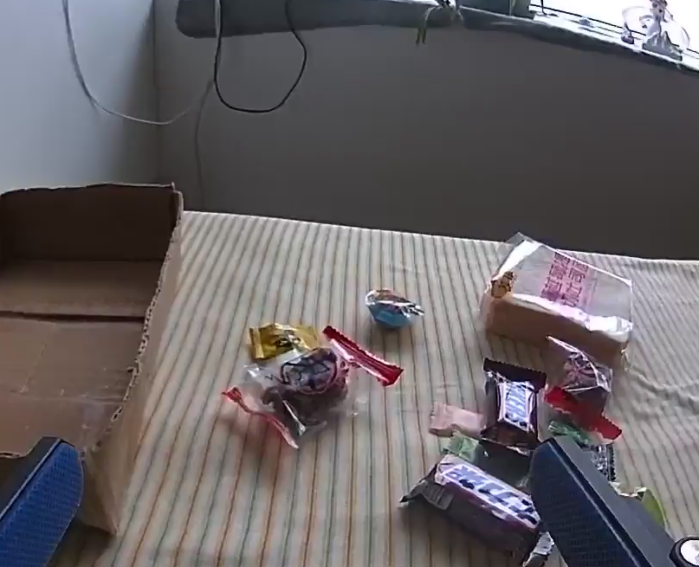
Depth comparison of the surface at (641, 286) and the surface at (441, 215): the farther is the surface at (441, 215).
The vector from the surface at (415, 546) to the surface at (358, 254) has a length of 26.3 cm.
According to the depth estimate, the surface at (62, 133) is 52.4 cm from the camera.
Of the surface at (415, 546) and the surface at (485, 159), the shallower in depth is the surface at (415, 546).
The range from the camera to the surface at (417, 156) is 82.2 cm.
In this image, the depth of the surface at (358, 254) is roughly 44.1 cm.
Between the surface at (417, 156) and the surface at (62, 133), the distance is 52.5 cm.
